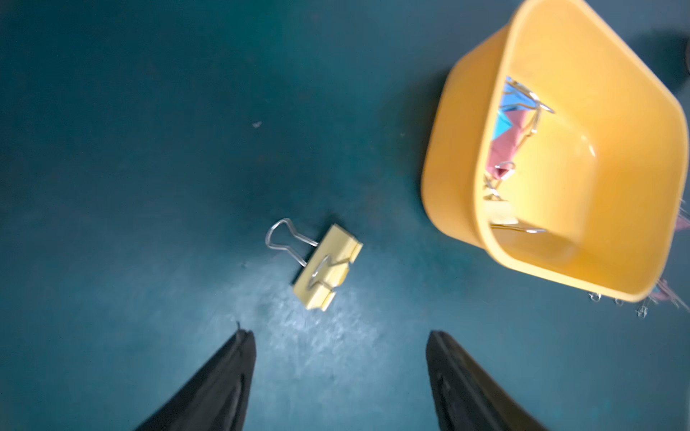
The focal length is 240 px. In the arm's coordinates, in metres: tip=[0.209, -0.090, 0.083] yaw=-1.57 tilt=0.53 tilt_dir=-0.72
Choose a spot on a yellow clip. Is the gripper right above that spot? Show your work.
Yellow clip: at (329, 267)
Going straight down, the gripper lands at: (304, 282)
Error right in the image ≈ 0.015 m
Error up in the image ≈ 0.009 m
Image right, in the arm's axes = (cos(yaw), sin(yaw)) = (cos(-1.57), sin(-1.57)) = (0.001, -1.000)
Image up, in the arm's axes = (-sin(yaw), cos(yaw)) = (1.000, 0.001)
Move = error right * image right + error up * image up = 0.015 * (0.001, -1.000) + 0.009 * (1.000, 0.001) = (0.009, -0.015) m
Target = tip + move = (0.209, -0.090) + (0.009, -0.015) = (0.218, -0.105) m
Distance to move = sqrt(0.009^2 + (-0.015)^2) = 0.017 m
Lined up (within 0.02 m)? 0.017 < 0.02, so yes
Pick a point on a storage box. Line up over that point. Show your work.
Storage box: at (467, 168)
Going straight down, the gripper lands at: (304, 282)
Error right in the image ≈ 0.083 m
Error up in the image ≈ 0.068 m
Image right, in the arm's axes = (cos(yaw), sin(yaw)) = (cos(-1.57), sin(-1.57)) = (0.001, -1.000)
Image up, in the arm's axes = (-sin(yaw), cos(yaw)) = (1.000, 0.001)
Move = error right * image right + error up * image up = 0.083 * (0.001, -1.000) + 0.068 * (1.000, 0.001) = (0.068, -0.083) m
Target = tip + move = (0.209, -0.090) + (0.068, -0.083) = (0.277, -0.173) m
Distance to move = sqrt(0.068^2 + (-0.083)^2) = 0.107 m
Lined up already (within 0.02 m)? 0.107 >= 0.02, so no
